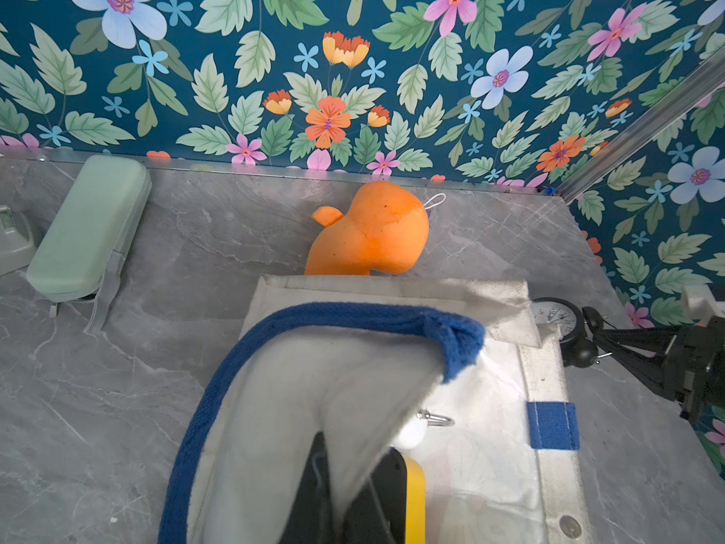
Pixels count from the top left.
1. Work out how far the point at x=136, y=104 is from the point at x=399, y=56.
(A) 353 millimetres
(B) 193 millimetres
A
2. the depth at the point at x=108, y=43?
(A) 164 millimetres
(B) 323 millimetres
B
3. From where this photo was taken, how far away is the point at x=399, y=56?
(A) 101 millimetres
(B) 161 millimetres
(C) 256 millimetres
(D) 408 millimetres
D
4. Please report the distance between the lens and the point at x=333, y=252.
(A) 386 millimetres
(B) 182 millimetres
A
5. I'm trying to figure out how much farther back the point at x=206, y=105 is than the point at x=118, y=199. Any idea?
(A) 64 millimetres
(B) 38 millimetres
A
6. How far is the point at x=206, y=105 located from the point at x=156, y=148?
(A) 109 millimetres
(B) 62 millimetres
A
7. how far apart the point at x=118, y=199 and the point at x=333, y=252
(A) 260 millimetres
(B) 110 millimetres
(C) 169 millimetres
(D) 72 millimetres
A
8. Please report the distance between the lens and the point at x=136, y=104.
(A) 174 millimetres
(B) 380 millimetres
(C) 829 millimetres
B
